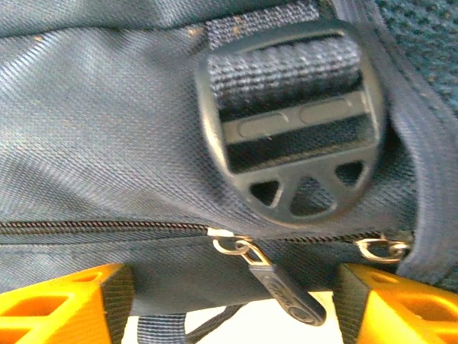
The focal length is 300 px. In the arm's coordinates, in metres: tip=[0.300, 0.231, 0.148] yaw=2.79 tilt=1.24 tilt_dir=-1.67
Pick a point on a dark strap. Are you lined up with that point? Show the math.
Dark strap: at (161, 333)
Where the gripper would land if it went straight down: (233, 277)
Gap right in the image ≈ -0.035 m
Gap up in the image ≈ -0.012 m
Image right, in the arm's axes = (cos(yaw), sin(yaw)) = (cos(2.79), sin(2.79)) = (-0.939, 0.344)
Image up, in the arm's axes = (-sin(yaw), cos(yaw)) = (-0.344, -0.939)
Move = gap right × image right + gap up × image up = -0.035 × (-0.939, 0.344) + (-0.012) × (-0.344, -0.939) = (0.037, -0.001) m
New position = tip + move = (0.300, 0.231) + (0.037, -0.001) = (0.337, 0.230) m
Distance to move = √(0.037² + (-0.001)²) = 0.037 m
Lined up (within 0.02 m)? 0.037 ≥ 0.02, so no
